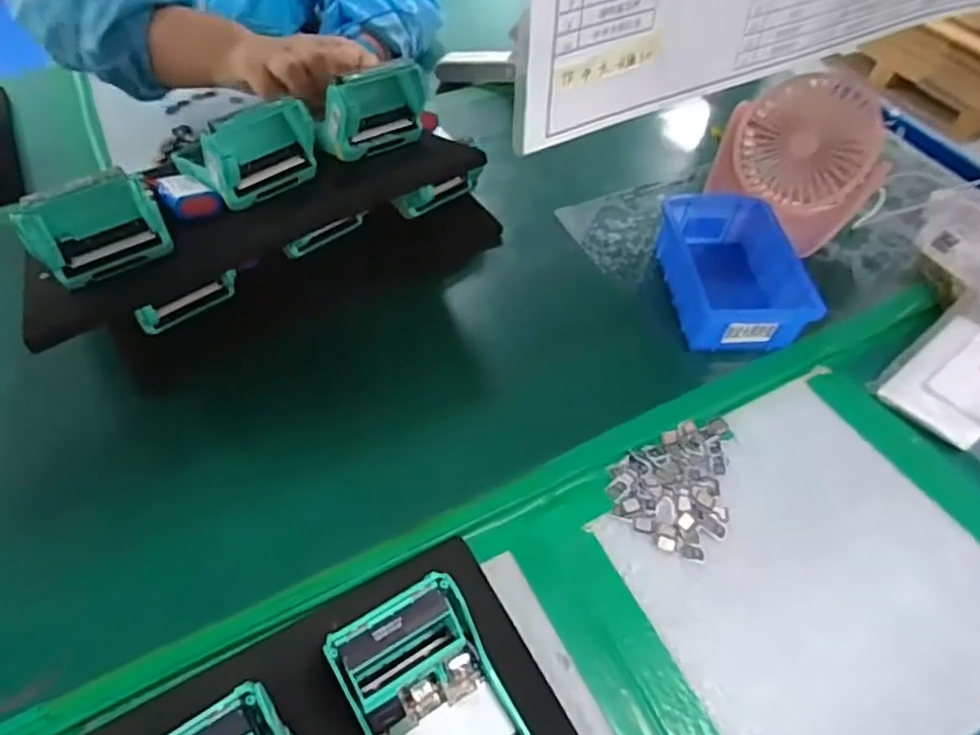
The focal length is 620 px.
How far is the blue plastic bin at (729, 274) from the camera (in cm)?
54.2
